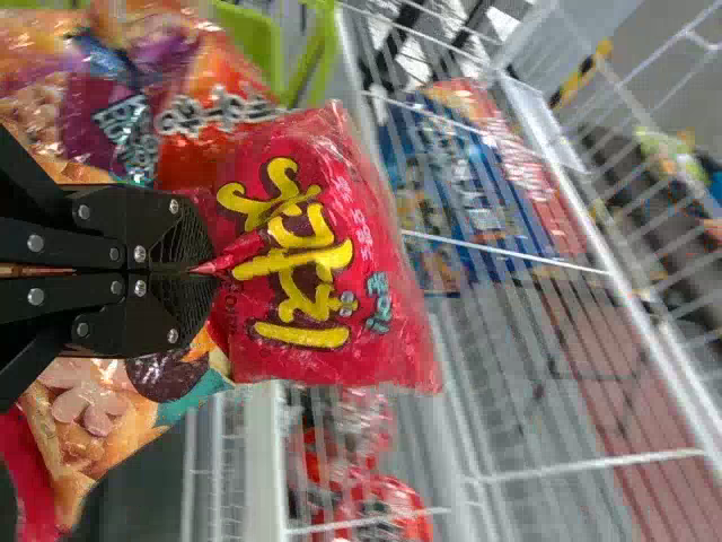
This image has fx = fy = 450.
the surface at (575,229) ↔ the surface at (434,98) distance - 0.228 m.
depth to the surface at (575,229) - 0.471 m.
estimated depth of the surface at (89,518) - 0.652 m.
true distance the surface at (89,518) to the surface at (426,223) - 0.655 m.
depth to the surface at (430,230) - 0.498 m.
